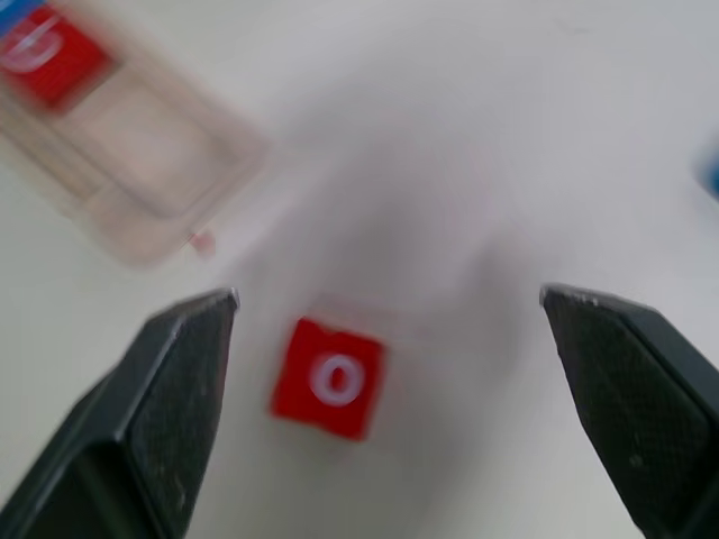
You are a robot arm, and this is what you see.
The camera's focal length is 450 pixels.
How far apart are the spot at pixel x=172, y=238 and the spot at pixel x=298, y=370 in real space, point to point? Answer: 2.3 inches
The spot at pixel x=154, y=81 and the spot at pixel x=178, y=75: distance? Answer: 0.3 inches
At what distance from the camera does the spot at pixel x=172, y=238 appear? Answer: 5.6 inches
